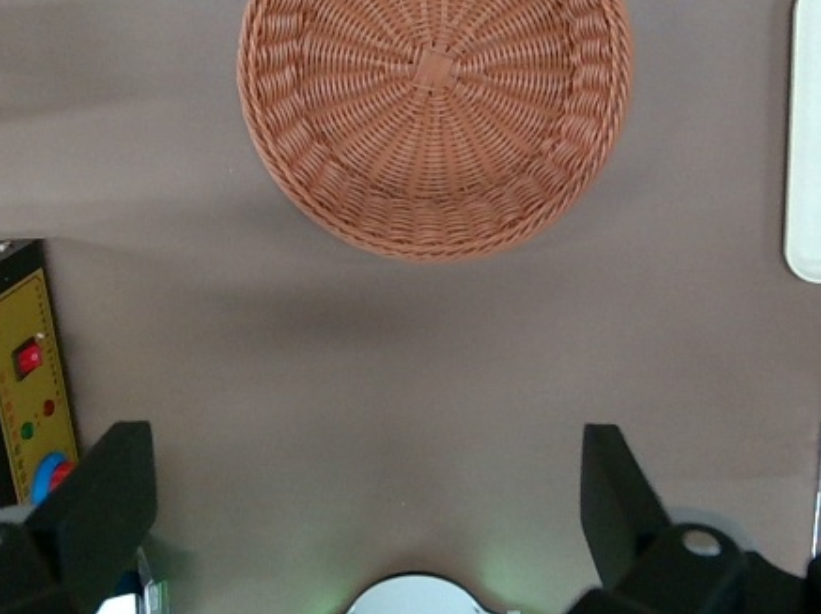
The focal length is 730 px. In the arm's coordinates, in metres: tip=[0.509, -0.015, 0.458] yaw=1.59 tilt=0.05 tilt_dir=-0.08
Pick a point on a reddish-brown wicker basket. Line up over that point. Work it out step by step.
Reddish-brown wicker basket: pixel (436, 46)
Going straight down, the gripper lands at: (412, 147)
Gap right in the image ≈ 0.021 m
Gap up in the image ≈ 0.081 m
Image right, in the arm's axes = (cos(yaw), sin(yaw)) = (cos(1.59), sin(1.59)) = (-0.019, 1.000)
Image up, in the arm's axes = (-sin(yaw), cos(yaw)) = (-1.000, -0.019)
Move = gap right × image right + gap up × image up = 0.021 × (-0.019, 1.000) + 0.081 × (-1.000, -0.019) = (-0.081, 0.019) m
Goal = tip + move = (0.509, -0.015) + (-0.081, 0.019) = (0.428, 0.004) m
Length of the move = √((-0.081)² + 0.019²) = 0.083 m
Lined up before the move (within 0.02 m)? 0.083 ≥ 0.02, so no
